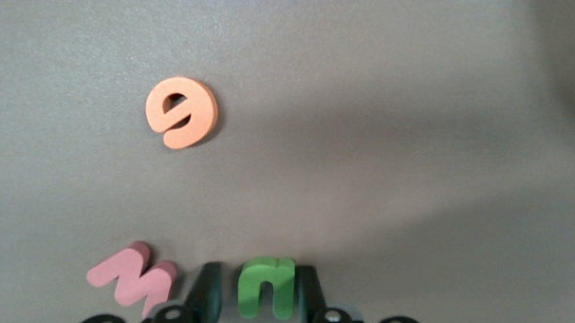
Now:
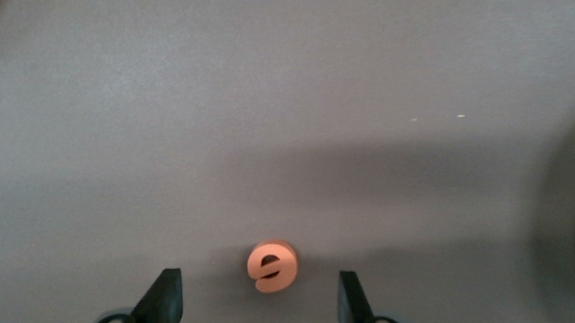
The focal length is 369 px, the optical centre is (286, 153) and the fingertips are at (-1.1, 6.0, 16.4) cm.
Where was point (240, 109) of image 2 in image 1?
out of view
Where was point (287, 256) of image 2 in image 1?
[200, 94]
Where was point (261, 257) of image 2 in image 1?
[164, 97]
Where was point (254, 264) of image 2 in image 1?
[156, 109]
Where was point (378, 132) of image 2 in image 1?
out of view
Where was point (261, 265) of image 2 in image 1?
[165, 110]
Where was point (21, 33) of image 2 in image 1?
out of view
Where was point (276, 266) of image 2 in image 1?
[185, 109]
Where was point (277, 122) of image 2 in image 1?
out of view
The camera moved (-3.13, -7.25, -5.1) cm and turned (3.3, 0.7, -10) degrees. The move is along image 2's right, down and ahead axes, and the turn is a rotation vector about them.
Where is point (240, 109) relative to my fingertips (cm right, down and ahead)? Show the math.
In image 1: out of view, so can't triangulate
Depth ≈ 18.9 cm
Right of the camera = (x − centre x) × depth ÷ focal length = (240 − 286) × 18.9 ÷ 369 = -2.4 cm
Down from the camera = (y − centre y) × depth ÷ focal length = (109 − 153) × 18.9 ÷ 369 = -2.3 cm
From the fingertips = (right, down, depth) − fingertips = (-2.4, -2.3, 18.9) − (-1.1, 6.0, 16.4) = (-1.3, -8.3, 2.5) cm
Between the fingers? no
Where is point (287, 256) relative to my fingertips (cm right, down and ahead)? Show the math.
In image 1: (200, 94)
Lens distortion: small
Corrected for the turn = (200, 94) rotated by (-3.3, -0.7, 10) degrees = (206, 101)
Disparity in y = 101 − 256 = -155 px
Pixels from centre = 101 − 153 = -52 px
Depth = (focal length × move down − pixels from centre × move ahead) ÷ disparity = (369 × (-7.25) − (-52) × (-5.1)) ÷ (-155) = (-2675.25 − 265.2) ÷ (-155) = -2940.45 ÷ (-155) = 19.0 cm
Right of the camera = (x − centre x) × depth ÷ focal length = (287 − 286) × 19.0 ÷ 369 = 0.1 cm
Down from the camera = (y − centre y) × depth ÷ focal length = (256 − 153) × 19.0 ÷ 369 = 5.3 cm
From the fingertips = (right, down, depth) − fingertips = (0.1, 5.3, 19.0) − (-1.1, 6.0, 16.4) = (1.2, -0.7, 2.6) cm
Between the fingers? no
